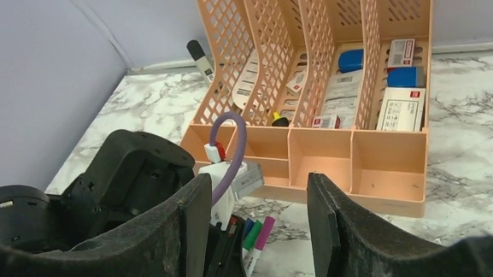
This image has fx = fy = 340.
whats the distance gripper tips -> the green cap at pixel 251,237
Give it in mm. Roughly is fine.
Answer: 318 millimetres
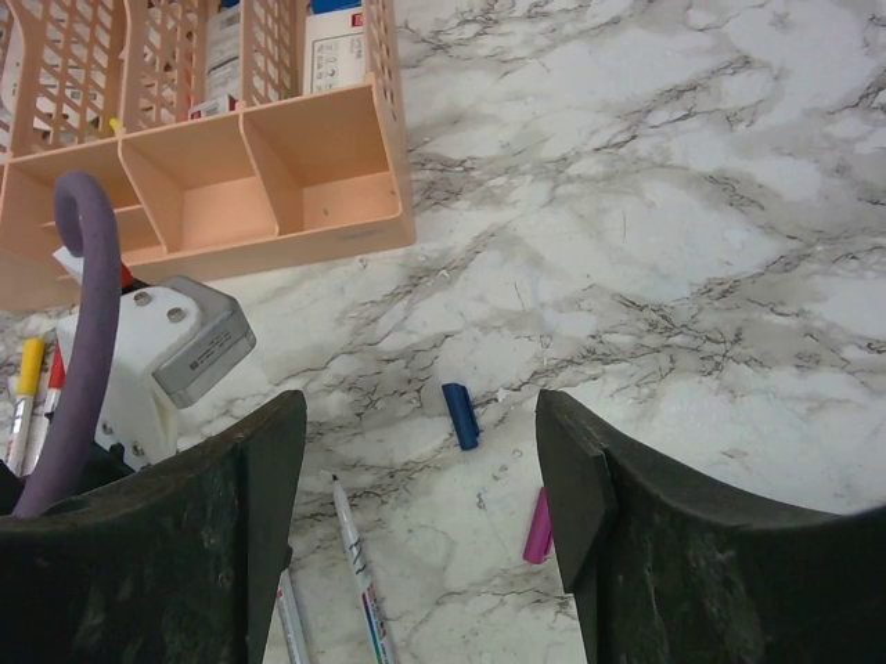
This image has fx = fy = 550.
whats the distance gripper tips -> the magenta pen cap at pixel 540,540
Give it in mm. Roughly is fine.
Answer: 196 millimetres
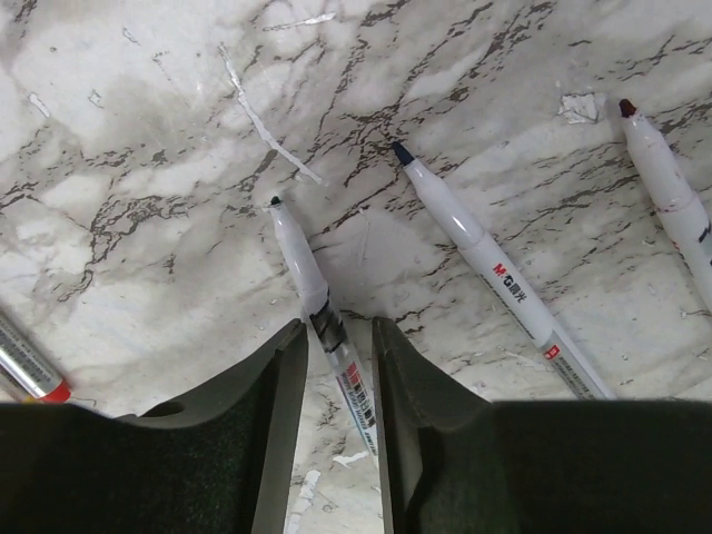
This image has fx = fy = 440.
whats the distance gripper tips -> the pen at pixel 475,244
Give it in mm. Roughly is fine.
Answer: 54 millimetres
